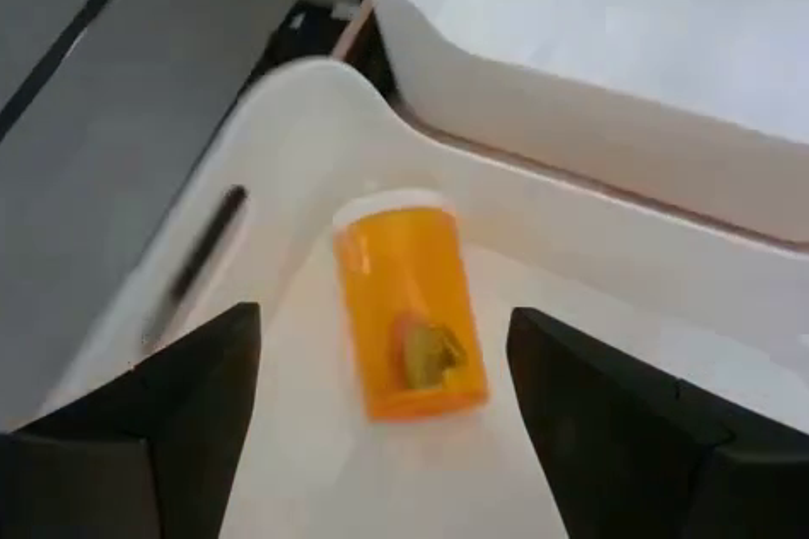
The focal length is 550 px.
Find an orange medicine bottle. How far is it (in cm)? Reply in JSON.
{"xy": [403, 273], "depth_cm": 17.2}
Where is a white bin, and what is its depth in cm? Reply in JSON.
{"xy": [649, 53], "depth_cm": 23.2}
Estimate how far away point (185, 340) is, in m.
0.087
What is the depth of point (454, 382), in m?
0.162
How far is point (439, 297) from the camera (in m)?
0.170
